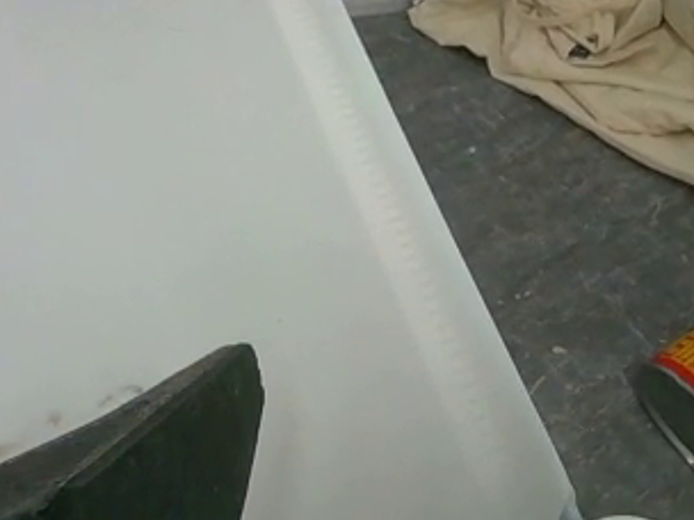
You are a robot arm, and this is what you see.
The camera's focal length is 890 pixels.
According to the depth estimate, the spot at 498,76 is 27.9 in from the camera.
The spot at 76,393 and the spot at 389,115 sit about 4.0 in from each other.
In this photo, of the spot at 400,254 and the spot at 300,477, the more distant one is the spot at 400,254.
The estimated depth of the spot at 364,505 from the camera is 7.0 in.
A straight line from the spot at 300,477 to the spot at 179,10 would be 5.6 in long.
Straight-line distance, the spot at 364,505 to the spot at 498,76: 22.7 in.
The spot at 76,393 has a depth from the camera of 7.6 in.
